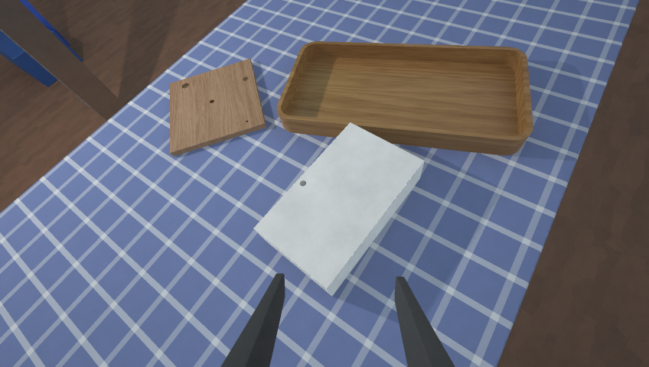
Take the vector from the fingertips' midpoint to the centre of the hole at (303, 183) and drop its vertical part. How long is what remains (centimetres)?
Around 16.6cm.
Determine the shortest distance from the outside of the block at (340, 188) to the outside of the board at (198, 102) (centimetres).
Around 13.8cm.
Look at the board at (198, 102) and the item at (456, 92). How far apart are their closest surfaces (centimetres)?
Around 2.7cm.
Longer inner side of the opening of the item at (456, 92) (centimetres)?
Around 34.5cm.
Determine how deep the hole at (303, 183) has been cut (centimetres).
Around 0.7cm.
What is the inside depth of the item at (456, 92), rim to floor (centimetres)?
Around 2.8cm.
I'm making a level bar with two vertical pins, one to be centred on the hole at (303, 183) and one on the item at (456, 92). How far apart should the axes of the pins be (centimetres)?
Around 22.2cm.
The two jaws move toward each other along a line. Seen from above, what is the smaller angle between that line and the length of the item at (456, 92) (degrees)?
Around 12 deg.
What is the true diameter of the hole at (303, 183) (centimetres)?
Around 0.8cm.
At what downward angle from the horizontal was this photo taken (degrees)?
Around 59 deg.
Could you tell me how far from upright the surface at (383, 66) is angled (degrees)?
Around 90 deg.
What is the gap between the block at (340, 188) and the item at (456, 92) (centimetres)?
Around 0.4cm.
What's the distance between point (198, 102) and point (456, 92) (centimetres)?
Around 43.9cm.
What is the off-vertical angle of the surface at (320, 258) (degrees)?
Around 90 deg.
